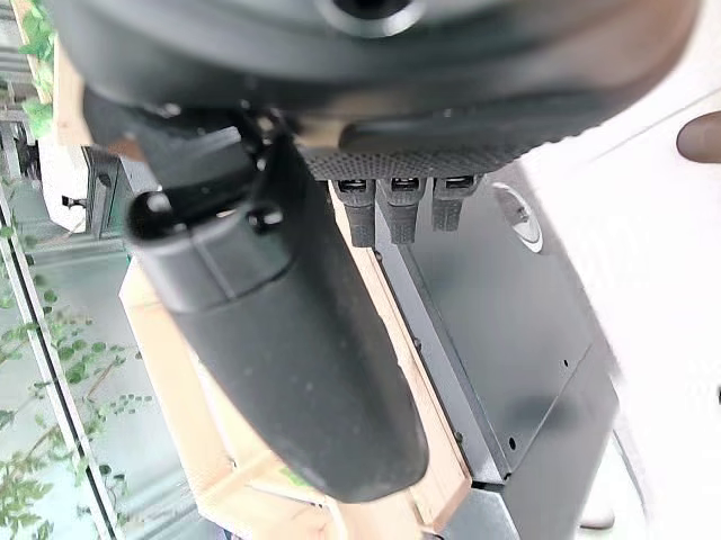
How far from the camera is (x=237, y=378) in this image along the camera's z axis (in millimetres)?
60

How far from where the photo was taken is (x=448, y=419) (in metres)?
0.30

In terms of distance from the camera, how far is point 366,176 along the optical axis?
0.08 metres

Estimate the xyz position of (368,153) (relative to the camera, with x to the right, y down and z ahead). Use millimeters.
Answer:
(3, -24, 64)

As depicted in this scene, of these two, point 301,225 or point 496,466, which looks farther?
point 496,466

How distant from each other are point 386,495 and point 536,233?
58.9 centimetres

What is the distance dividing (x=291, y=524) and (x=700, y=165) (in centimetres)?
68.5

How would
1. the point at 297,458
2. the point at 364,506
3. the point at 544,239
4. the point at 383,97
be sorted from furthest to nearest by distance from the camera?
the point at 544,239
the point at 364,506
the point at 297,458
the point at 383,97

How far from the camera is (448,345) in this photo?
332 mm

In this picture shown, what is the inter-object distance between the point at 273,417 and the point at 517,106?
6.7cm

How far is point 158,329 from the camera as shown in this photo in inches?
21.99

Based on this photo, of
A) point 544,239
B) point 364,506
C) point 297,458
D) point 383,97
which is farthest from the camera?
point 544,239

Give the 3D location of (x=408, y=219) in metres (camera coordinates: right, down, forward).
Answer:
(0.026, -0.029, 0.166)

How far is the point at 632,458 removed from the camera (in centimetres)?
56.8

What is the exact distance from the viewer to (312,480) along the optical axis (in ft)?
0.24

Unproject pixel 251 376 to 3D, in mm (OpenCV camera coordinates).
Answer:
(-18, 17, 60)

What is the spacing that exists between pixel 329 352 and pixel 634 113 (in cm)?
61.1

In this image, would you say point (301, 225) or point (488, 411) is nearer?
point (301, 225)

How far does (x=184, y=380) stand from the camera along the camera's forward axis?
1.816 feet

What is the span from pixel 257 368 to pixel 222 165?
34mm

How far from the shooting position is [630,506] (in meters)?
0.56

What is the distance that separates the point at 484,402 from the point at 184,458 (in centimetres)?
45.8

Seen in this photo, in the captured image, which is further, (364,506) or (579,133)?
(364,506)
